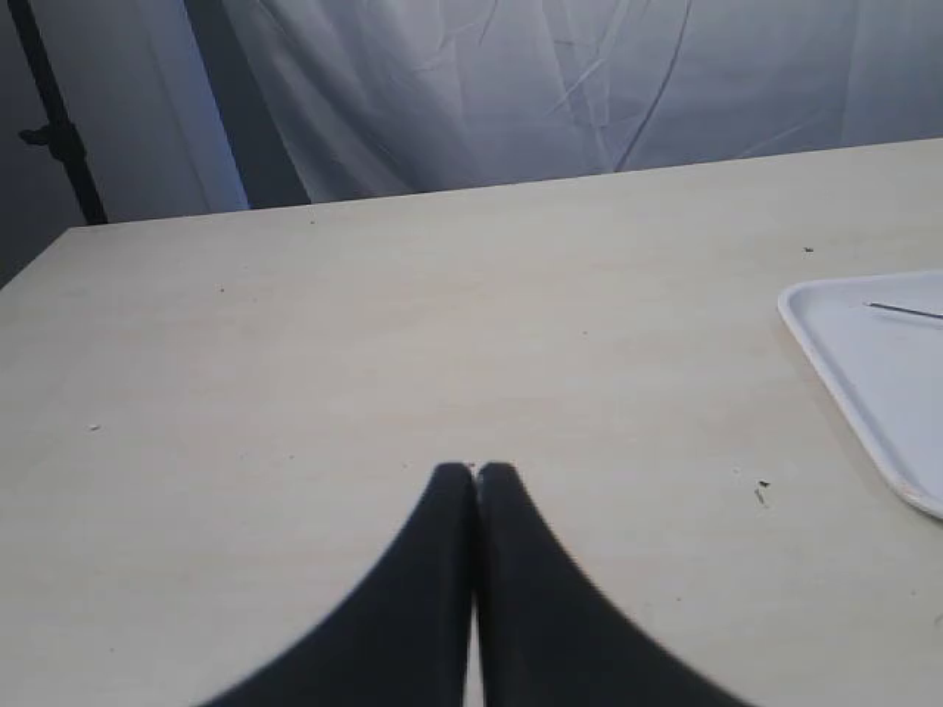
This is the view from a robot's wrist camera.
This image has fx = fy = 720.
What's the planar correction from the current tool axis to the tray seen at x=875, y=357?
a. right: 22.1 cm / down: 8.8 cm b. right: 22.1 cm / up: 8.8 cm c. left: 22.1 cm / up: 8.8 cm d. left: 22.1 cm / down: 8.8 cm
a
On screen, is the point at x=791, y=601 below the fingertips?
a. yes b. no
a
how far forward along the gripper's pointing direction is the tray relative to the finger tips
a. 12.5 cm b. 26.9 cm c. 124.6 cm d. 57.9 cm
b
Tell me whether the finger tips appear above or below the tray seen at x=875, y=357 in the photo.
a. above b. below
b
